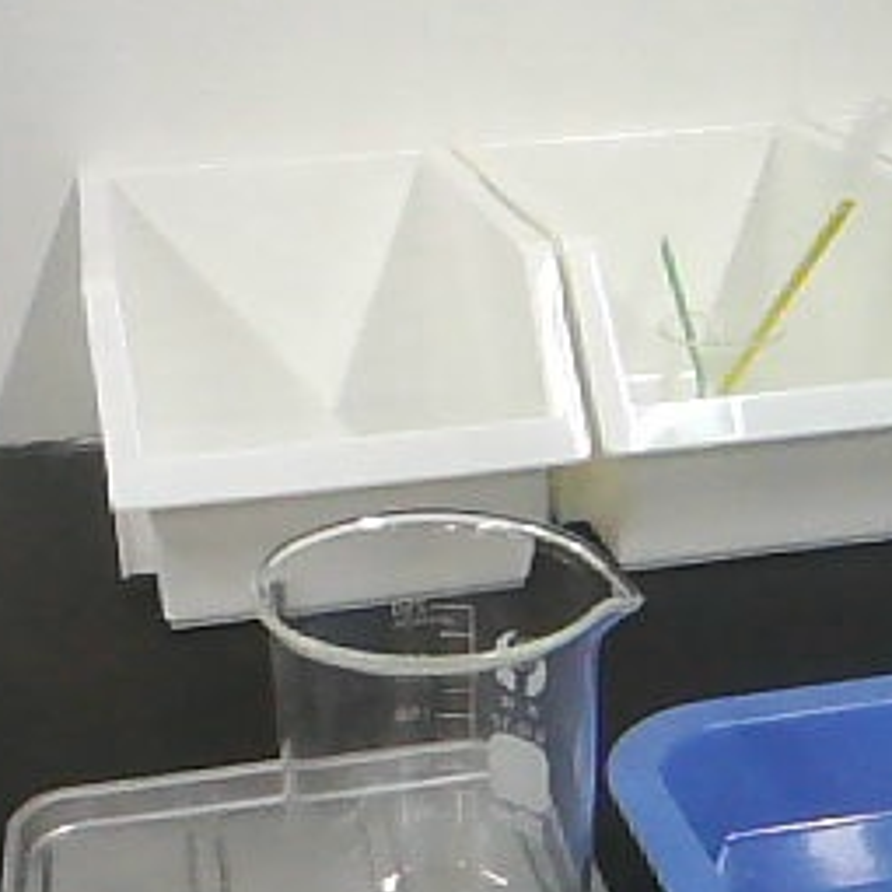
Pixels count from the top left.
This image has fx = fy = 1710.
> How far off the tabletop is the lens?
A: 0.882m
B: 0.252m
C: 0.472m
B
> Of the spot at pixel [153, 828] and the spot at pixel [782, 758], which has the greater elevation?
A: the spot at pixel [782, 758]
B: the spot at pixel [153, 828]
A
